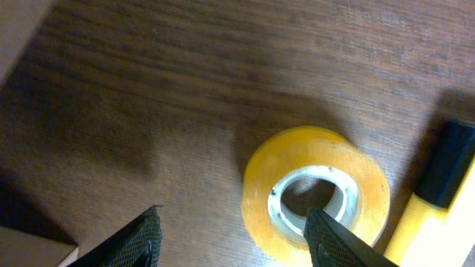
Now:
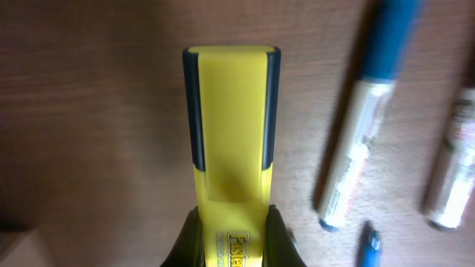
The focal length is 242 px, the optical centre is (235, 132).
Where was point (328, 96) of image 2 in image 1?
out of view
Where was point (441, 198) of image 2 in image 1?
out of view
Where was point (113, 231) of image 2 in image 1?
out of view
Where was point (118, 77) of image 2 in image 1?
[316, 97]
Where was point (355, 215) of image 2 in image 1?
out of view
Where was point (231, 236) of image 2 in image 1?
out of view
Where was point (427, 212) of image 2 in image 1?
out of view
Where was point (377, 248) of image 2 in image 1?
out of view
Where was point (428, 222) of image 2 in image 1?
out of view
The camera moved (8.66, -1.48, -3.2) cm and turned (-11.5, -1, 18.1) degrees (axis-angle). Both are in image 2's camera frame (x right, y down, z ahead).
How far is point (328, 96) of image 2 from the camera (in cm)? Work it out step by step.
Match in image 1: out of view, so can't triangulate
Depth by eye ≈ 13.2 cm
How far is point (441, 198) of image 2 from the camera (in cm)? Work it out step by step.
Match in image 1: out of view, so can't triangulate
Depth by eye ≈ 15.4 cm
